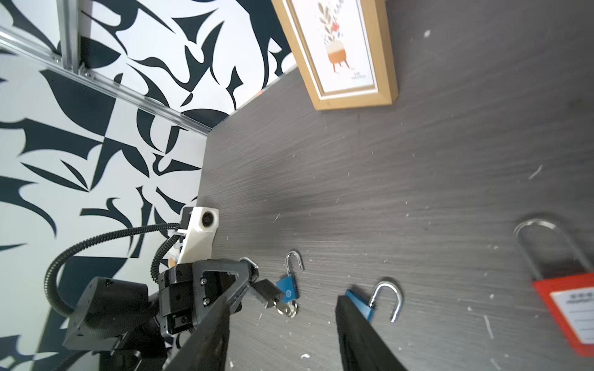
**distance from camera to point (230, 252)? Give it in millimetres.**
Around 513 mm

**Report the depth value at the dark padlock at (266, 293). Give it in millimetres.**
Around 220 mm

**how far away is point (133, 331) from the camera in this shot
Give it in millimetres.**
Around 251 mm

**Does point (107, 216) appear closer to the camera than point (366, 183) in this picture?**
No

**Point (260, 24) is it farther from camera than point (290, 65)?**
No

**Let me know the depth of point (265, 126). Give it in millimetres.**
Around 527 mm

